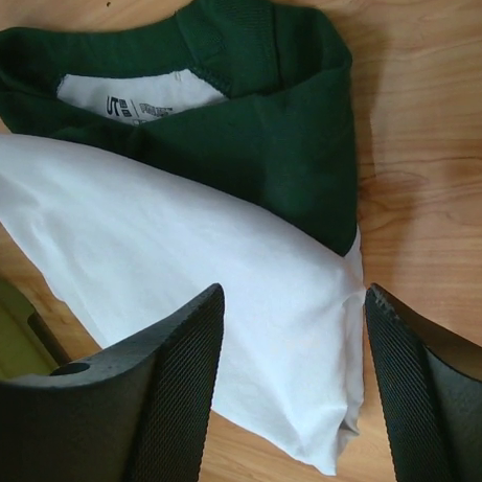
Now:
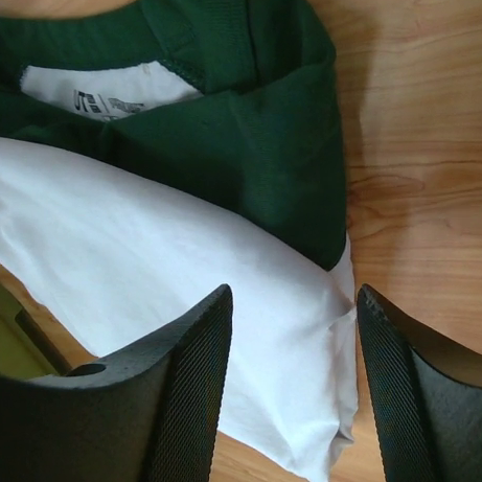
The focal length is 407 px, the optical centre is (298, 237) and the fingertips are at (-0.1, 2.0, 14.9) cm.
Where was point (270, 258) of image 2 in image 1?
[288, 245]
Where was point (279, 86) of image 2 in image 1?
[302, 88]
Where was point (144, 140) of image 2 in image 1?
[172, 140]
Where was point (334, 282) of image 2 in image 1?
[347, 265]
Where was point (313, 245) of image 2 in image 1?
[328, 232]
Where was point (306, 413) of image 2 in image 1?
[317, 396]
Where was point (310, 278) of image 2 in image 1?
[326, 262]
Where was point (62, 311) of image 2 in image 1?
[82, 305]
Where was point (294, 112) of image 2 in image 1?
[314, 111]
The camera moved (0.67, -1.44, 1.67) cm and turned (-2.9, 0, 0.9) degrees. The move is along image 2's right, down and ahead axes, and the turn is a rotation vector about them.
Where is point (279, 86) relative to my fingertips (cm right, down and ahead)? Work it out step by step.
Match in image 1: (302, 88)
Lens distortion: small
With the camera's turn undone = (302, 88) rotated by (2.9, 0, -0.9) degrees = (300, 64)
Shift in y = 64 - 86 = -22 px
Pixels from centre = 64 - 237 = -173 px
Depth = (focal length × move down - pixels from centre × move ahead) / shift = (407 × (-1.44) - (-173) × 1.67) / (-22) = (-586.08 - (-288.91)) / (-22) = -297.17 / (-22) = 13.5 cm
Right of the camera = (x - centre x) × depth / focal length = (279 - 298) × 13.5 / 407 = -0.6 cm
Down from the camera = (y - centre y) × depth / focal length = (86 - 237) × 13.5 / 407 = -5.0 cm
From the fingertips = (right, down, depth) - fingertips = (-0.6, -5.0, 13.5) - (-0.1, 2.0, 14.9) = (-0.5, -7.0, -1.4) cm
Would closing now pinch that exact spot? no
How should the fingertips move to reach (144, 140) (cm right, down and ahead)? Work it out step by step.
Match in image 1: (172, 140)
Lens distortion: small
With the camera's turn undone = (172, 140) rotated by (2.9, 0, -0.9) degrees = (169, 120)
Shift in x = 169 - 144 = 25 px
Pixels from centre = 169 - 298 = -129 px
Depth = (focal length × move right - pixels from centre × move ahead) / shift = (407 × 0.67 - (-129) × 1.67) / 25 = (272.69 - (-215.43)) / 25 = 488.12 / 25 = 19.5 cm
Right of the camera = (x - centre x) × depth / focal length = (144 - 298) × 19.5 / 407 = -7.4 cm
Down from the camera = (y - centre y) × depth / focal length = (140 - 237) × 19.5 / 407 = -4.6 cm
From the fingertips = (right, down, depth) - fingertips = (-7.4, -4.6, 19.5) - (-0.1, 2.0, 14.9) = (-7.3, -6.6, 4.6) cm
Would closing now pinch that exact spot? no
